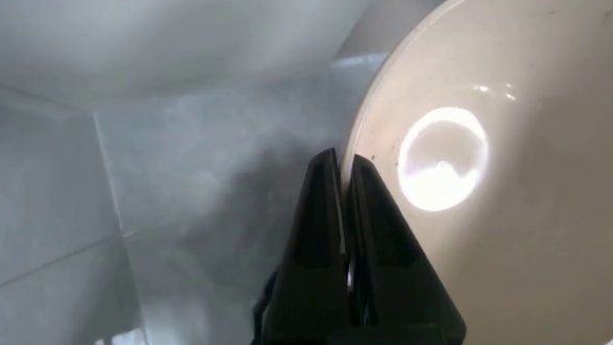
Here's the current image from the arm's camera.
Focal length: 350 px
<question>How much greater is the camera distance to pixel <266, 165> than to pixel <71, 326>? Tell me briefly.</question>
<answer>That's about 21.9 centimeters.</answer>
<question>Can you see whether pixel <264, 217> or pixel <83, 14> is farther from the camera? Tell me briefly.</question>
<answer>Pixel <264, 217>, it's more distant.</answer>
<question>checking depth order, pixel <248, 41> or pixel <240, 192> nearer the camera? Tell me briefly.</question>
<answer>Pixel <248, 41> is nearer.</answer>
<question>Could you work out the distance between pixel <240, 192> and pixel <266, 165>? Tell me briefly.</question>
<answer>Around 7.5 centimeters.</answer>
<question>What's the distance from my viewpoint to pixel <214, 195>? Tell me briefly.</question>
<answer>Roughly 67.2 centimeters from the viewpoint.</answer>
